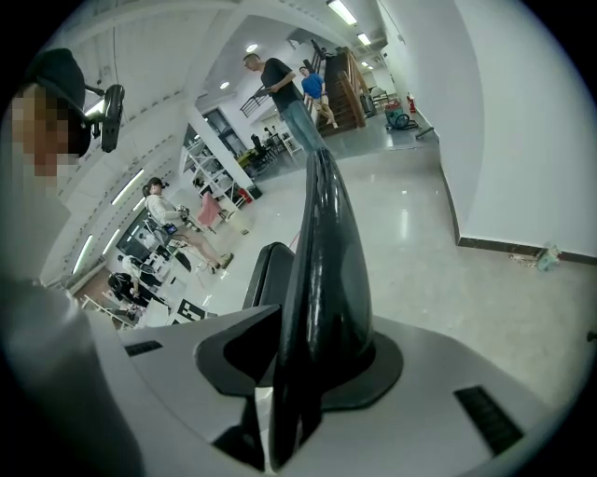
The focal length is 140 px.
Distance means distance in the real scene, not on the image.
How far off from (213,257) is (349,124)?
148.89 inches

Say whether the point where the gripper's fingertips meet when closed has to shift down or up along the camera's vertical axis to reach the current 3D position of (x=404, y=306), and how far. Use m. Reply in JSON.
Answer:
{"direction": "down", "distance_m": 0.338}

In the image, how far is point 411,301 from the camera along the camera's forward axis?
24.99 inches

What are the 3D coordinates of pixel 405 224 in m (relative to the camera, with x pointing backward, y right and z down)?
(-0.963, 0.835, -0.099)

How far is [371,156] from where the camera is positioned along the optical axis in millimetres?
1469

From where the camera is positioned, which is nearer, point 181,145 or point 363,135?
point 363,135

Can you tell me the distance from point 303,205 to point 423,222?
1.37 m

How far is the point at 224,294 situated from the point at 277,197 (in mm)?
1781

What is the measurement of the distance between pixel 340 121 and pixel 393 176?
8.018 feet

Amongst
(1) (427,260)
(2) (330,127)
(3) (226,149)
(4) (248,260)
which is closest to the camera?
(1) (427,260)

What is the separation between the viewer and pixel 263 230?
76.96 inches

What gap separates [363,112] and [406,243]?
10.097 feet

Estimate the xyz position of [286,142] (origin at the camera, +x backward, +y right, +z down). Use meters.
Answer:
(-3.081, -0.298, -2.310)

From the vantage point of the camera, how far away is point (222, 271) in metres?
1.80

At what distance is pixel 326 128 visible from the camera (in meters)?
3.01

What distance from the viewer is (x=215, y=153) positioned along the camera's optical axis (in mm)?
2419

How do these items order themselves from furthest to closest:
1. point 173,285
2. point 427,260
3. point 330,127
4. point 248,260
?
point 330,127
point 173,285
point 248,260
point 427,260

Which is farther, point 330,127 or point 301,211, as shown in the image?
point 330,127

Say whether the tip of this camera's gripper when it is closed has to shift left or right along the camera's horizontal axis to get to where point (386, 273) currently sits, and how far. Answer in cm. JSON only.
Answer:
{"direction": "right", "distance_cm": 57.4}

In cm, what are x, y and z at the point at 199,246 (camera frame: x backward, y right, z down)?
(-160.4, -128.4, 12.7)

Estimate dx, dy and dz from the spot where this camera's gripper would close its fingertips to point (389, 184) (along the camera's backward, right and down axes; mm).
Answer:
(-1215, 974, -607)

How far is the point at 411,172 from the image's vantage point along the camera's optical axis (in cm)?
126.0

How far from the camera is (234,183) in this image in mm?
2959

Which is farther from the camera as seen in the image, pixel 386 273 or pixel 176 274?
pixel 176 274

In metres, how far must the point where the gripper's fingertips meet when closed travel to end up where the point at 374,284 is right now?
0.90

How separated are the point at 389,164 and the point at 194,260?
3.87 meters

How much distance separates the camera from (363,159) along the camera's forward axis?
5.097 ft
